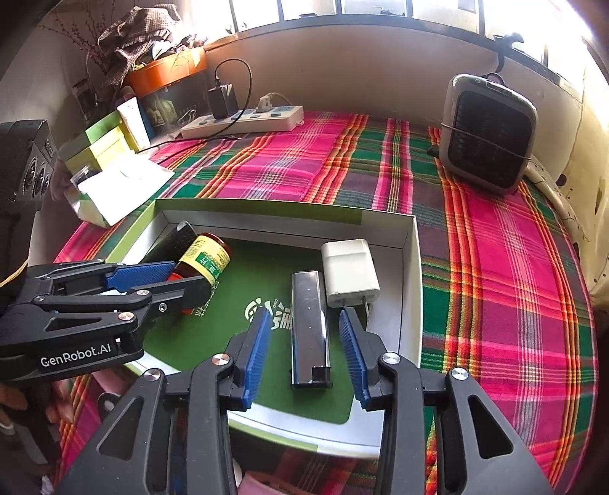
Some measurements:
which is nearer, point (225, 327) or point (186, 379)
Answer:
point (186, 379)
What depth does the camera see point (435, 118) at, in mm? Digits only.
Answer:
353
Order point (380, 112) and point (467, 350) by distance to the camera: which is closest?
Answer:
point (467, 350)
